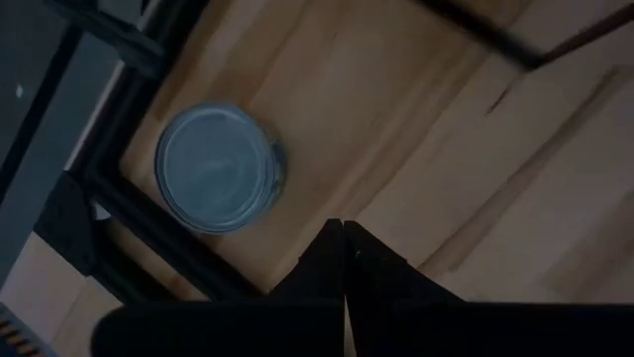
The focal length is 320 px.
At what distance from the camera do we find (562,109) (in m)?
0.194

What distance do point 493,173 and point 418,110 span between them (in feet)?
0.206

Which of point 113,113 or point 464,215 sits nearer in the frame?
point 464,215

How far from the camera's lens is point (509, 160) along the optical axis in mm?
203

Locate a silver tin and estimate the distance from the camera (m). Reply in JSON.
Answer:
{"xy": [212, 167], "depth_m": 0.218}

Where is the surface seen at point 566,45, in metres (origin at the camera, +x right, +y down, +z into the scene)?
(0.148, -0.081, 0.190)

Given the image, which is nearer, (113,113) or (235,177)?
(235,177)

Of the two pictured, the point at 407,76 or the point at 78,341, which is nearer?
the point at 407,76

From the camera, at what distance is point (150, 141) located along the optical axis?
0.256 metres

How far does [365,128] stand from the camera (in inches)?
8.65

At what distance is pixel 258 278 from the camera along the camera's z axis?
249 millimetres

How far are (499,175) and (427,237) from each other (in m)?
0.061

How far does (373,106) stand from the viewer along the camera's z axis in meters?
0.217

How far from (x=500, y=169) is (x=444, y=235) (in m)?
0.056

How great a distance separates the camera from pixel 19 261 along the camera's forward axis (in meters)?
0.296

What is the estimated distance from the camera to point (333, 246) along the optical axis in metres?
0.083

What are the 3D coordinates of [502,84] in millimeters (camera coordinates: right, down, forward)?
(115, -60, 199)

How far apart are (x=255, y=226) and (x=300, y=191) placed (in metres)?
0.046
